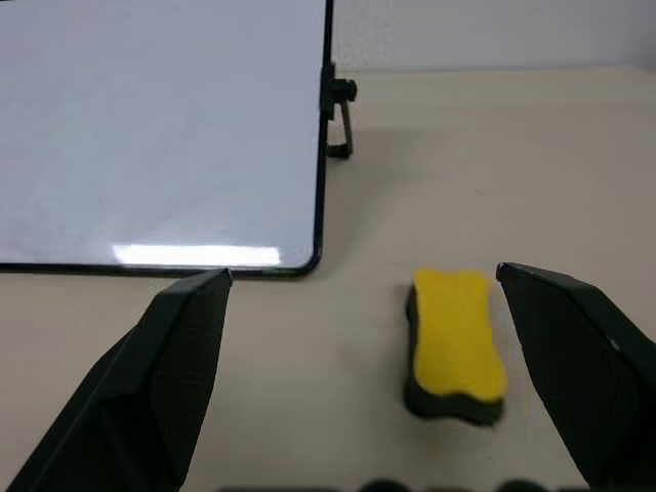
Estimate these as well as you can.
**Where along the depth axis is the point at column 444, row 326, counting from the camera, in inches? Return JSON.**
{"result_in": 7.4}

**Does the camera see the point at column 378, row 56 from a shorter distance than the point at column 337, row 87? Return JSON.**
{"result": false}

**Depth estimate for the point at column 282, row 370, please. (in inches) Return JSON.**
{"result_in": 7.9}

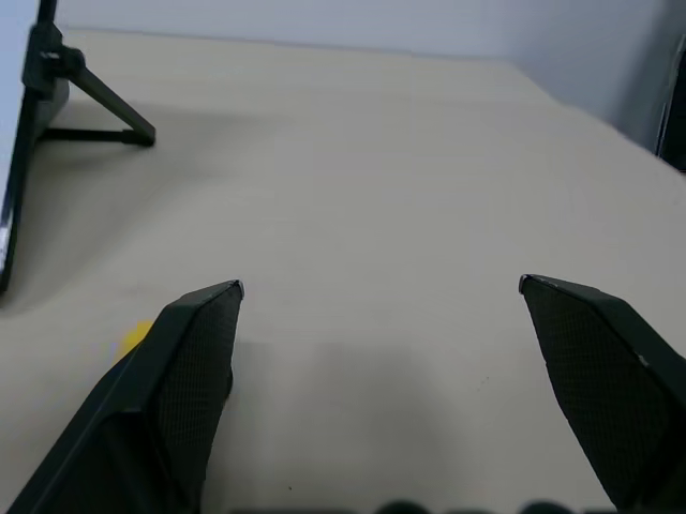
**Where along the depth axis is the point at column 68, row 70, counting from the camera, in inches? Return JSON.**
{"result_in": 7.9}

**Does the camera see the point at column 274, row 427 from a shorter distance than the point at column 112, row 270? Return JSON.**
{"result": true}

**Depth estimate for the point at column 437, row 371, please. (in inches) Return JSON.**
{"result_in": 6.3}

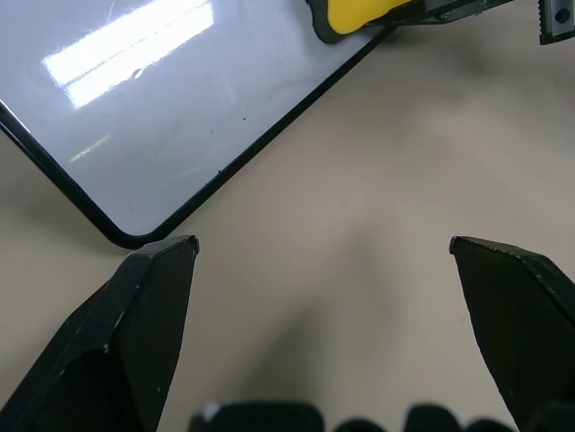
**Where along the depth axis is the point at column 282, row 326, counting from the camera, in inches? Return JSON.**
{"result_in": 5.2}

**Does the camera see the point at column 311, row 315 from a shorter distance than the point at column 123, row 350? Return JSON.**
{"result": false}

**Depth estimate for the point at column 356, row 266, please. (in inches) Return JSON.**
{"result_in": 5.8}

